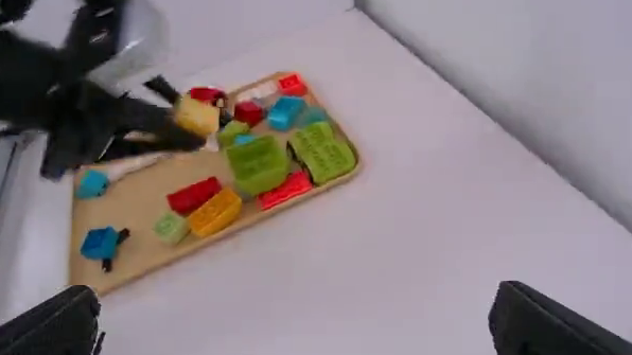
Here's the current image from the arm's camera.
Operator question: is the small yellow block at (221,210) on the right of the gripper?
no
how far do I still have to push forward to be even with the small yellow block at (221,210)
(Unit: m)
0.340 m
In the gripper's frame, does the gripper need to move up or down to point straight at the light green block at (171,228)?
down
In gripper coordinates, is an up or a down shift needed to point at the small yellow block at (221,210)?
down
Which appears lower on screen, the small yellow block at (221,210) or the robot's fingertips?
the robot's fingertips
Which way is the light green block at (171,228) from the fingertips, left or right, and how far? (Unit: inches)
left: 5.7 in
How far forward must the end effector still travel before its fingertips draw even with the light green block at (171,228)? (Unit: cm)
32.4 cm
